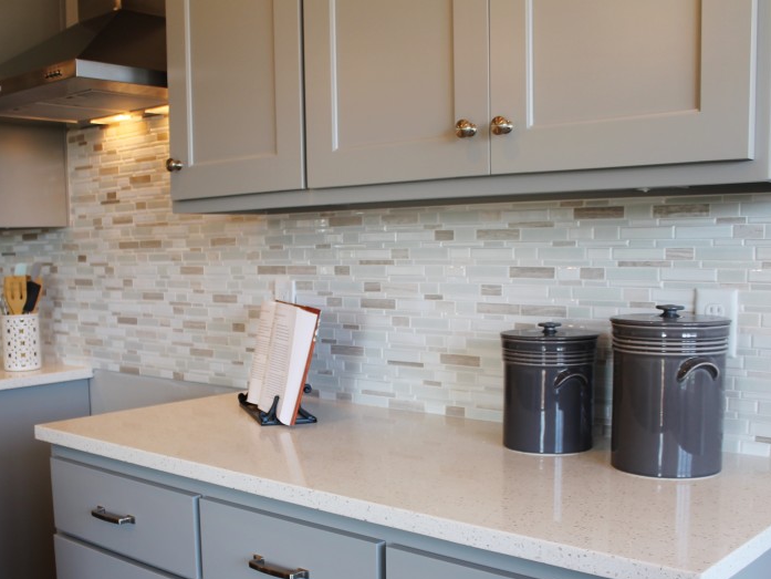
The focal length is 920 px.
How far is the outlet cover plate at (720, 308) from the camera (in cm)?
155.3
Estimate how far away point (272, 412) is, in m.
1.969
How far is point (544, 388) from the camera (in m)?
1.612
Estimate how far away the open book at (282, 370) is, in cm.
198.1
